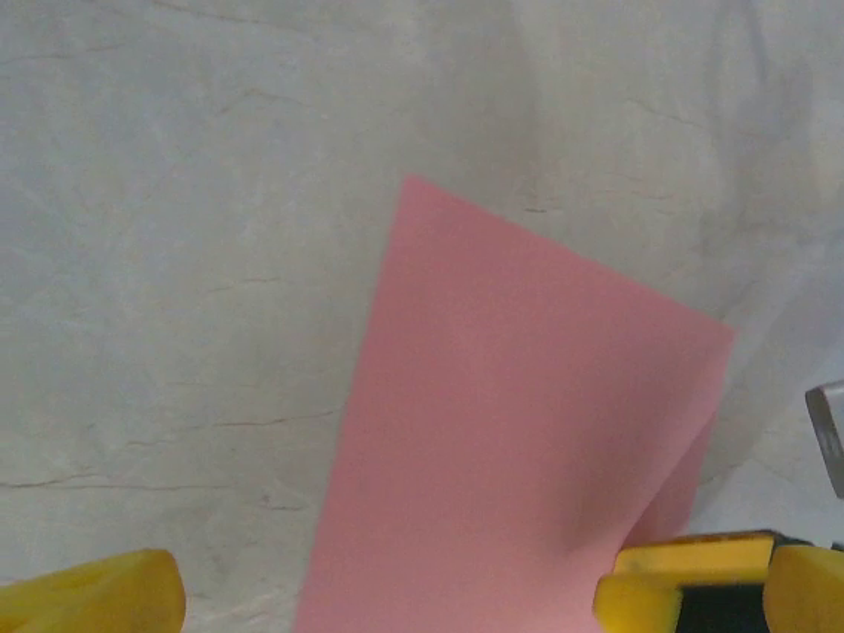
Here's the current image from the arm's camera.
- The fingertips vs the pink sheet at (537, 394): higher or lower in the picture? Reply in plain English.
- The fingertips are lower in the picture.
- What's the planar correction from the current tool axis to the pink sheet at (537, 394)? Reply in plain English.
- To center the pink sheet at (537, 394) on the tool axis, the gripper moves 2.4 cm to the right and 2.7 cm down.
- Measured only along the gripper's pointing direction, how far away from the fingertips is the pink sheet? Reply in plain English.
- The remaining forward travel before the fingers are even with the pink sheet is 10.8 cm.
